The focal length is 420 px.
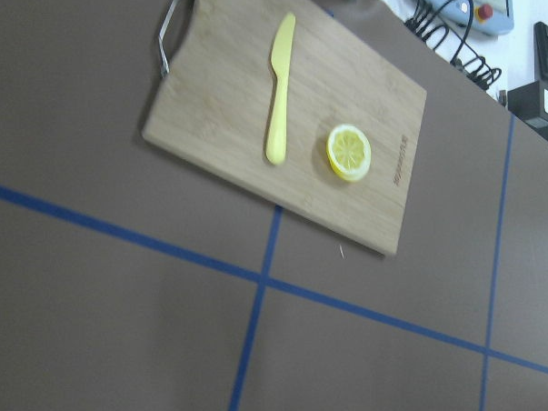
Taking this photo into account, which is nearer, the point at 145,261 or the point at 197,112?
the point at 145,261

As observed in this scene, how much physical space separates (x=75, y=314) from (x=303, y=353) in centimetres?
22.4

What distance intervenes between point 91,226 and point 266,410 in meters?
0.242

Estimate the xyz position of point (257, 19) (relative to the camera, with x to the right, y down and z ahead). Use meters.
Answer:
(-0.019, -0.215, 0.491)

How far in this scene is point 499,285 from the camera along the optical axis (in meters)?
0.580

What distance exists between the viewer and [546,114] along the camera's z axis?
0.883 meters

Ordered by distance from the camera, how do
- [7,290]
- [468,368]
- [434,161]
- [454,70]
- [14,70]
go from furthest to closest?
[454,70]
[434,161]
[468,368]
[14,70]
[7,290]

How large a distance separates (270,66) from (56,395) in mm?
387

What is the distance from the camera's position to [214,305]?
41.6 centimetres

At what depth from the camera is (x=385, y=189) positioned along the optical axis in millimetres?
517

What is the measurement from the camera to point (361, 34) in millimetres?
582

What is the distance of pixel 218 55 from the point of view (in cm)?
46.5

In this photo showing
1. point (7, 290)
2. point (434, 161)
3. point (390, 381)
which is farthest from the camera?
point (434, 161)

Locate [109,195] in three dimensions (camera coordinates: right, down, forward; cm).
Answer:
(-15.6, -0.9, 40.2)

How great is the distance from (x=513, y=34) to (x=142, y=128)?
0.855m

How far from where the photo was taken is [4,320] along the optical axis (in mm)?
343

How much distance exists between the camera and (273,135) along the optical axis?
0.464 m

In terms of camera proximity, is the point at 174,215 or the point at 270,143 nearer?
the point at 174,215

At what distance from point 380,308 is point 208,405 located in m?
0.220

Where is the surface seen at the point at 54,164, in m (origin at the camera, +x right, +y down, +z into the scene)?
(-0.201, -0.038, 0.390)

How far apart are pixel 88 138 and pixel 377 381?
0.396m

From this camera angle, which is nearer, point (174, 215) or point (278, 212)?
point (174, 215)

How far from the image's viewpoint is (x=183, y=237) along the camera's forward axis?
42.0 cm
